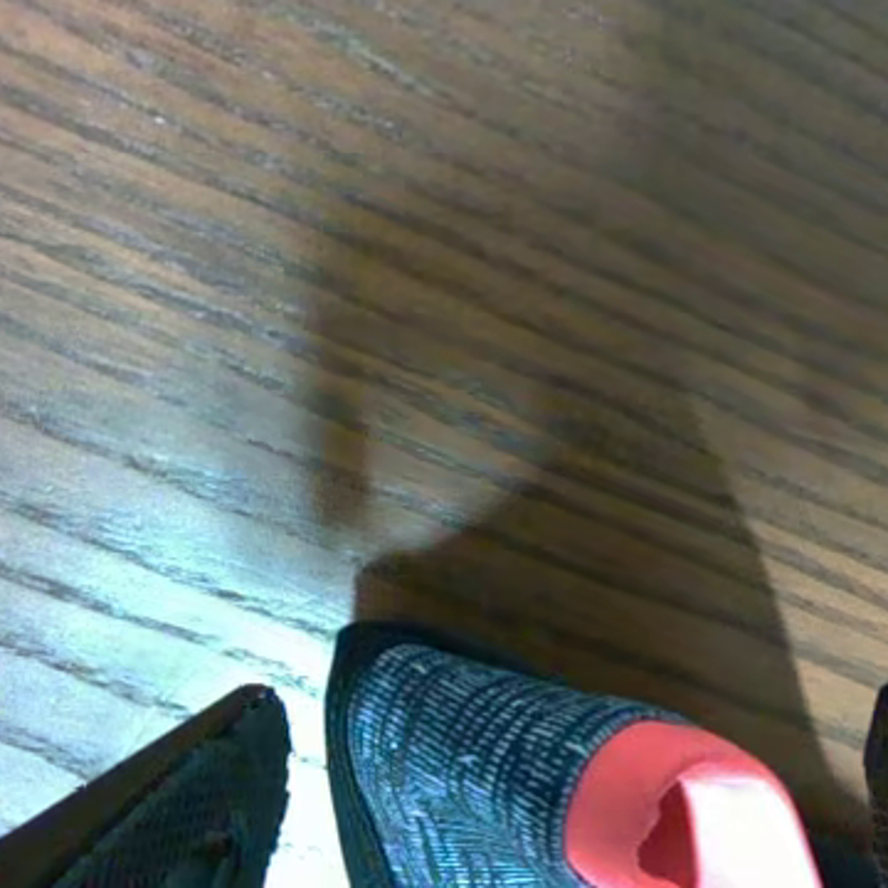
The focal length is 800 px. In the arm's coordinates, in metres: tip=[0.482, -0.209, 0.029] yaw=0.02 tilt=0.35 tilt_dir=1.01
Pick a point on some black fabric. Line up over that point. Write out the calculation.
Black fabric: at (467, 738)
Going straight down, the gripper lands at: (555, 729)
Offset right in the picture ≈ -0.010 m
Offset up in the picture ≈ -0.003 m
Picture right, in the arm's axes = (cos(yaw), sin(yaw)) = (cos(0.02), sin(0.02)) = (1.000, 0.020)
Picture up, in the arm's axes = (-sin(yaw), cos(yaw)) = (-0.020, 1.000)
Move = offset right × picture right + offset up × picture up = -0.010 × (1.000, 0.020) + (-0.003) × (-0.020, 1.000) = (-0.010, -0.003) m
Goal = tip + move = (0.482, -0.209) + (-0.010, -0.003) = (0.472, -0.212) m
Length of the move = √((-0.010)² + (-0.003)²) = 0.010 m
Already lined up (within 0.02 m)? 0.010 < 0.02, so yes
